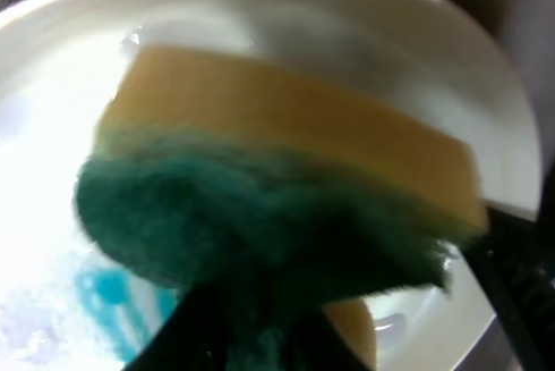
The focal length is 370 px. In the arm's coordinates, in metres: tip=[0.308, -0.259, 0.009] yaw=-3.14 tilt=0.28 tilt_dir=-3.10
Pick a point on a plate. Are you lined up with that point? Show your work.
Plate: at (11, 301)
Where the gripper would land: (246, 298)
Offset right in the picture ≈ -0.060 m
Offset up in the picture ≈ -0.002 m
Picture right, in the arm's axes = (cos(yaw), sin(yaw)) = (cos(-3.14), sin(-3.14)) = (-1.000, -0.002)
Picture up, in the arm's axes = (-sin(yaw), cos(yaw)) = (0.002, -1.000)
Move = offset right × picture right + offset up × picture up = -0.060 × (-1.000, -0.002) + (-0.002) × (0.002, -1.000) = (0.060, 0.002) m
New position = tip + move = (0.308, -0.259) + (0.060, 0.002) = (0.368, -0.257) m
Distance to move = √(0.060² + 0.002²) = 0.060 m
Lined up (within 0.02 m)? 0.060 ≥ 0.02, so no
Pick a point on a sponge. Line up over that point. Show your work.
Sponge: at (267, 190)
Where the gripper would land: (246, 298)
Offset right in the picture ≈ 0.000 m
Offset up in the picture ≈ 0.039 m
Picture right, in the arm's axes = (cos(yaw), sin(yaw)) = (cos(-3.14), sin(-3.14)) = (-1.000, -0.002)
Picture up, in the arm's axes = (-sin(yaw), cos(yaw)) = (0.002, -1.000)
Move = offset right × picture right + offset up × picture up = 0.000 × (-1.000, -0.002) + 0.039 × (0.002, -1.000) = (0.000, -0.039) m
New position = tip + move = (0.308, -0.259) + (0.000, -0.039) = (0.308, -0.298) m
Distance to move = √(0.000² + (-0.039)²) = 0.039 m
Lined up before the move (within 0.02 m)? 0.039 ≥ 0.02, so no
